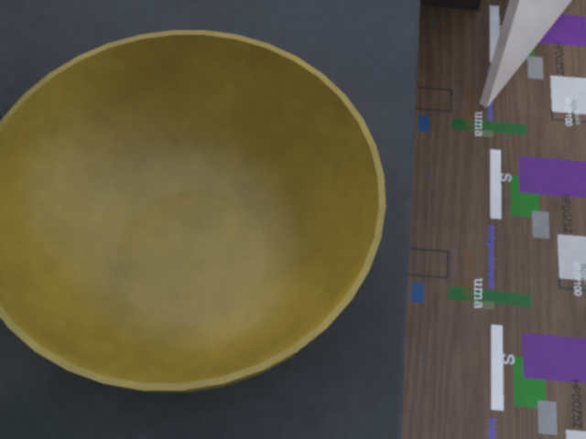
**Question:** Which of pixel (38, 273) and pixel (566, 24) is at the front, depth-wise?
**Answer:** pixel (38, 273)

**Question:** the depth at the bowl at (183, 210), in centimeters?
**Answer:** 49

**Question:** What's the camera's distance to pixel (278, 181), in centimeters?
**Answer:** 49

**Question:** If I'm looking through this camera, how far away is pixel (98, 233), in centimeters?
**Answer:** 48

